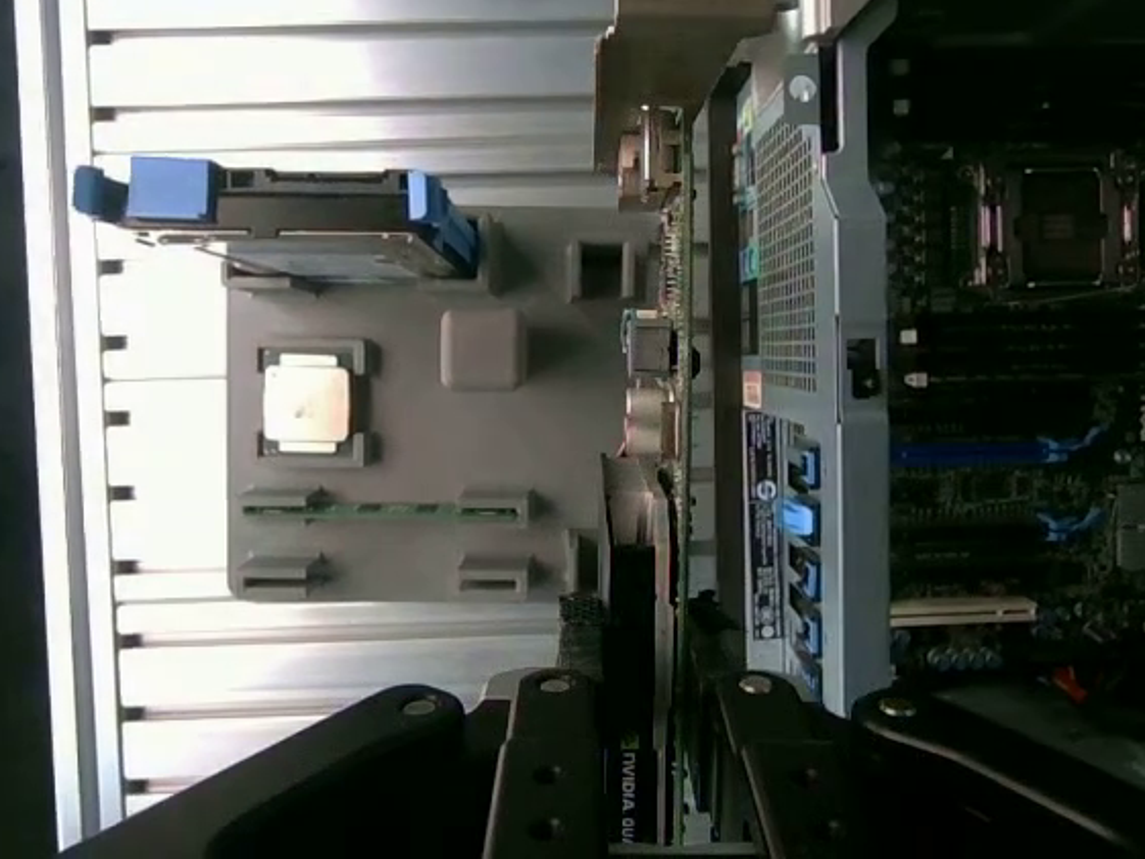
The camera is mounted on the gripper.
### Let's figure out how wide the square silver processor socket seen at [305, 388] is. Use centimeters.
4.3 centimetres

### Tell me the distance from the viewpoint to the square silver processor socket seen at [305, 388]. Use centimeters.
40.3 centimetres

